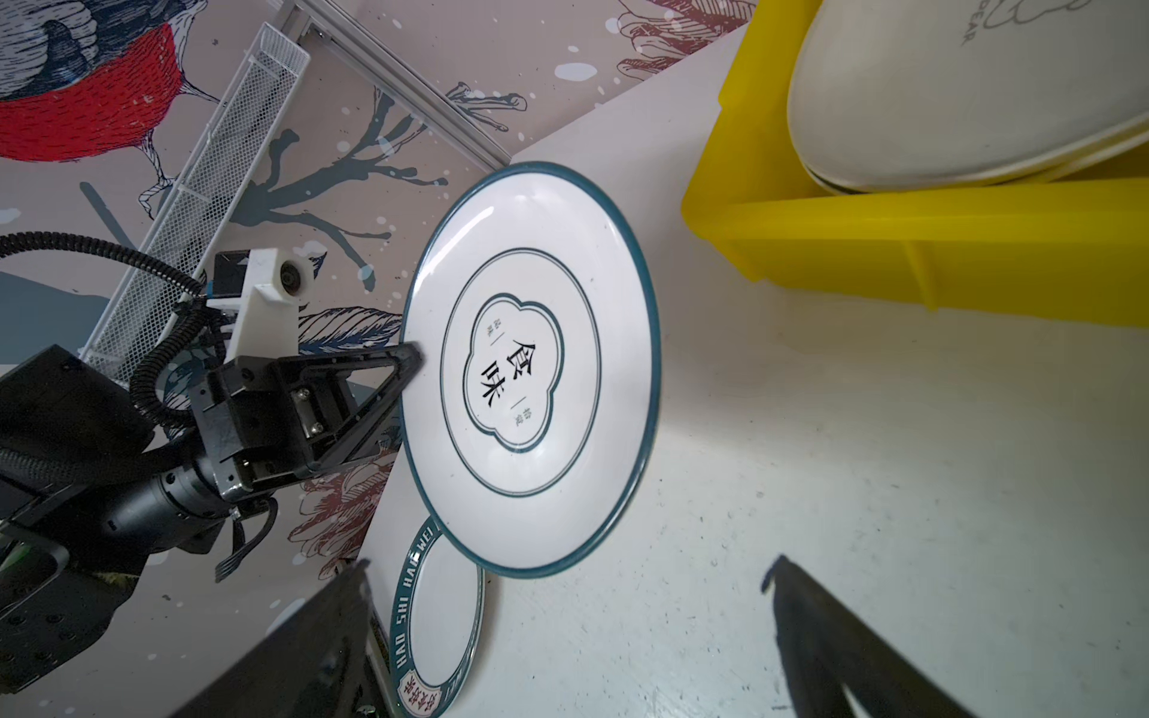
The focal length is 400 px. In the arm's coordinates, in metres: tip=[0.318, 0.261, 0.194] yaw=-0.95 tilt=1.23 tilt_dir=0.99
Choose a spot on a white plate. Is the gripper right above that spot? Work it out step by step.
White plate: pixel (532, 315)
Where the gripper would land: (828, 614)
Error right in the image: about -0.041 m
Error up in the image: about 0.109 m
Image right, in the arm's axes = (cos(yaw), sin(yaw)) = (cos(-0.95), sin(-0.95)) = (0.582, -0.813)
Image up, in the arm's axes = (-sin(yaw), cos(yaw)) = (0.813, 0.582)
Move = error right * image right + error up * image up = -0.041 * (0.582, -0.813) + 0.109 * (0.813, 0.582) = (0.065, 0.097) m
Target = tip + move = (0.318, 0.261) + (0.065, 0.097) = (0.383, 0.358) m
Distance to move = sqrt(0.065^2 + 0.097^2) = 0.117 m
Lined up (within 0.02 m)? 0.117 >= 0.02, so no
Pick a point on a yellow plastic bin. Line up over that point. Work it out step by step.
Yellow plastic bin: pixel (1039, 248)
Where the gripper would land: (828, 614)
Error right in the image: about 0.122 m
Error up in the image: about 0.091 m
Image right, in the arm's axes = (cos(yaw), sin(yaw)) = (cos(-0.95), sin(-0.95)) = (0.582, -0.813)
Image up, in the arm's axes = (-sin(yaw), cos(yaw)) = (0.813, 0.582)
Move = error right * image right + error up * image up = 0.122 * (0.582, -0.813) + 0.091 * (0.813, 0.582) = (0.145, -0.046) m
Target = tip + move = (0.318, 0.261) + (0.145, -0.046) = (0.463, 0.215) m
Distance to move = sqrt(0.145^2 + (-0.046)^2) = 0.152 m
Lined up before moving (within 0.02 m)? 0.152 >= 0.02, so no
